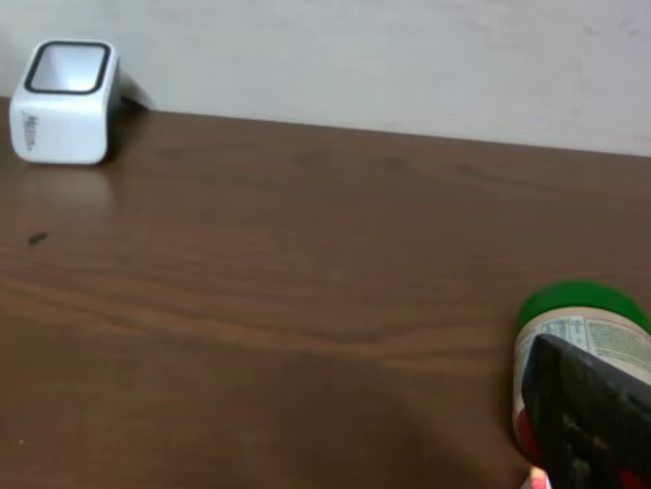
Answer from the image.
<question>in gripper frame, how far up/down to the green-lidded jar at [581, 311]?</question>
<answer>Down: 96 millimetres.</answer>
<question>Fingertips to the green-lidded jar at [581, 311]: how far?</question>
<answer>Approx. 246 millimetres.</answer>
